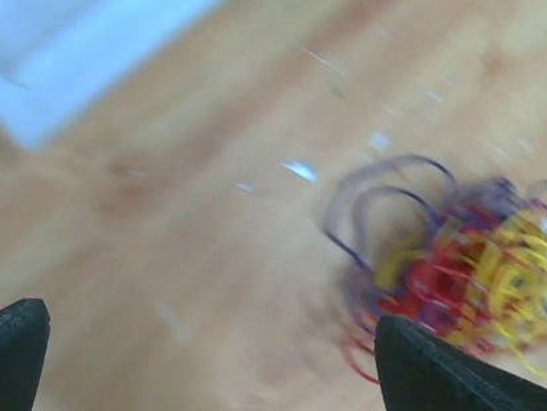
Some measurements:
Say whether the spot at <469, 336> is located less than 20 cm from the camera that shot this. -> Nope.
Say whether the spot at <16, 112> is located less than 50 cm from the camera that shot this. -> Yep.
Say whether the spot at <244, 227> is located less than 40 cm from the camera that shot this. -> Yep.
Say whether the spot at <515, 332> is located less than 30 cm from the camera that shot this. -> Yep.
